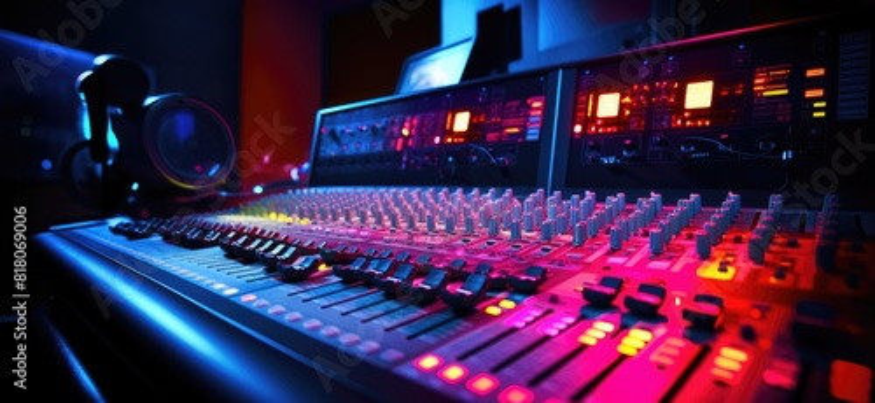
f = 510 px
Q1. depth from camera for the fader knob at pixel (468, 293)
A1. 25.3 cm

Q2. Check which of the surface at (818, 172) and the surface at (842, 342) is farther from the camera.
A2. The surface at (818, 172)

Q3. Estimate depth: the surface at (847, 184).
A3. 36.5 cm

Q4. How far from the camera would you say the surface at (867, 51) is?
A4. 36.8 cm

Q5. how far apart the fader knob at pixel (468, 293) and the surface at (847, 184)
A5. 30.7 cm

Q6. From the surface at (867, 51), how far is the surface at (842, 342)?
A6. 26.8 cm

